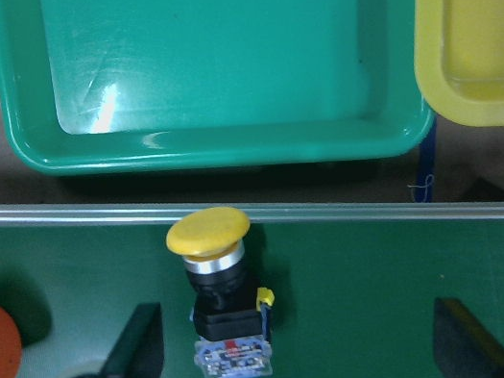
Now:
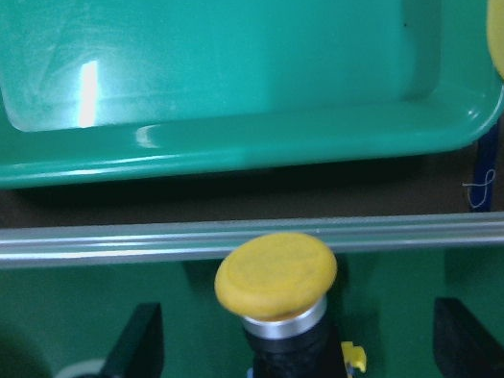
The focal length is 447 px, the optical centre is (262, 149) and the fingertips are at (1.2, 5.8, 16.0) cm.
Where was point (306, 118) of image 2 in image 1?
[284, 129]
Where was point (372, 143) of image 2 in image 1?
[331, 149]
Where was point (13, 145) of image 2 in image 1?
[62, 143]
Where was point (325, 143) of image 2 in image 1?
[296, 148]
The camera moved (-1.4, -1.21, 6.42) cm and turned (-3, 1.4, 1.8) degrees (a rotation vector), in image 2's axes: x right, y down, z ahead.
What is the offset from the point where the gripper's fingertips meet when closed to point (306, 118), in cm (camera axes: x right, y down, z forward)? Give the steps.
Same point in image 1: (284, 129)
Lens distortion: small
Corrected for the turn = (284, 129) rotated by (3, -1.4, -1.8) degrees = (272, 105)
Shift in x = 272 − 306 = -34 px
Pixels from centre = 272 − 262 = 10 px
Depth = (focal length × move right − pixels from centre × move ahead) / shift = (447 × (-1.4) − 10 × 6.42) / (-34) = (-625.8 − 64.2) / (-34) = -690 / (-34) = 20.3 cm
Right of the camera = (x − centre x) × depth / focal length = (306 − 262) × 20.3 / 447 = 2.0 cm
Down from the camera = (y − centre y) × depth / focal length = (118 − 149) × 20.3 / 447 = -1.4 cm
From the fingertips = (right, down, depth) − fingertips = (2.0, -1.4, 20.3) − (1.2, 5.8, 16.0) = (0.8, -7.2, 4.3) cm
If I closed now, would that point be between the fingertips? no
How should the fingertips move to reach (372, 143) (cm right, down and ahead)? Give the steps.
Same point in image 1: (331, 149)
Lens distortion: small
Corrected for the turn = (331, 149) rotated by (3, -1.4, -1.8) degrees = (320, 124)
Shift in x = 320 − 372 = -52 px
Pixels from centre = 320 − 262 = 58 px
Depth = (focal length × move right − pixels from centre × move ahead) / shift = (447 × (-1.4) − 58 × 6.42) / (-52) = (-625.8 − 372.36) / (-52) = -998.16 / (-52) = 19.2 cm
Right of the camera = (x − centre x) × depth / focal length = (372 − 262) × 19.2 / 447 = 4.7 cm
Down from the camera = (y − centre y) × depth / focal length = (143 − 149) × 19.2 / 447 = -0.3 cm
From the fingertips = (right, down, depth) − fingertips = (4.7, -0.3, 19.2) − (1.2, 5.8, 16.0) = (3.5, -6.1, 3.2) cm
If I closed now, would that point be between the fingertips? no
